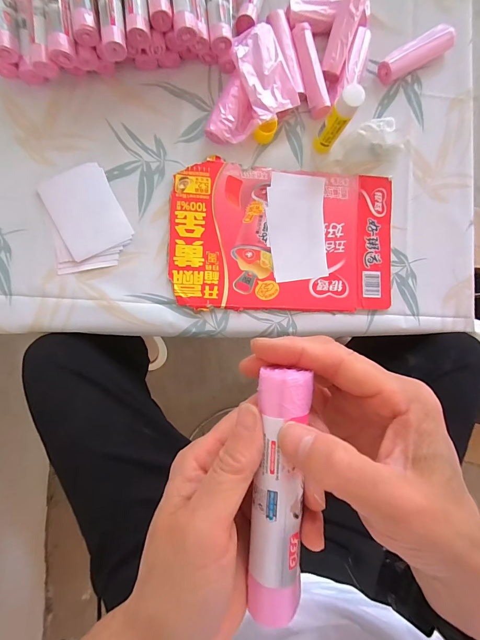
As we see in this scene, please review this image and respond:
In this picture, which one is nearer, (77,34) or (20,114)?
(77,34)

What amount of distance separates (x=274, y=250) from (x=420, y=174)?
253 mm

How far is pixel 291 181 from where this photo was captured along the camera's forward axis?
462 mm

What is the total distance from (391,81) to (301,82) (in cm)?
13.7

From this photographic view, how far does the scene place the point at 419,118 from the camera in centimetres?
48.5

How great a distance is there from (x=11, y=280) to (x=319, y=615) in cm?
49.2

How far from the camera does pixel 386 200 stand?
1.558 ft

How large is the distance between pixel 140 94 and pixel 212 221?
0.650ft

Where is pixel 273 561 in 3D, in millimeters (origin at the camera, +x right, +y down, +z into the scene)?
(16, 113, 151)

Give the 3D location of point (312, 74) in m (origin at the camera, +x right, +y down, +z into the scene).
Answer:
(0.100, -0.340, 0.447)

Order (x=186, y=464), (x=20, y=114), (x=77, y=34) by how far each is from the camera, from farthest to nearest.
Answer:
(x=20, y=114), (x=77, y=34), (x=186, y=464)

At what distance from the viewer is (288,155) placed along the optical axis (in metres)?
0.463

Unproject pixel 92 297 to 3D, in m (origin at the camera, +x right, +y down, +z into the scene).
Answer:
(-0.195, -0.030, 0.426)

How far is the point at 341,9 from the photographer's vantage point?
433mm

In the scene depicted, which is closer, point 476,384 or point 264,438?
point 264,438

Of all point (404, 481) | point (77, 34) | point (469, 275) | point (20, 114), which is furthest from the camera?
point (469, 275)

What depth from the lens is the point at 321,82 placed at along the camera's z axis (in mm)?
446

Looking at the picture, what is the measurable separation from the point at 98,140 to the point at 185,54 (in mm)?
166

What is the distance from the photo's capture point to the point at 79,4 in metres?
0.377

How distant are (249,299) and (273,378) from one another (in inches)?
11.92

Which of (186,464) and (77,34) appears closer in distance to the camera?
(186,464)

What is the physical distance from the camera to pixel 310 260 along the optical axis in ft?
1.516

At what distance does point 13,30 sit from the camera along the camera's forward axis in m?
0.392
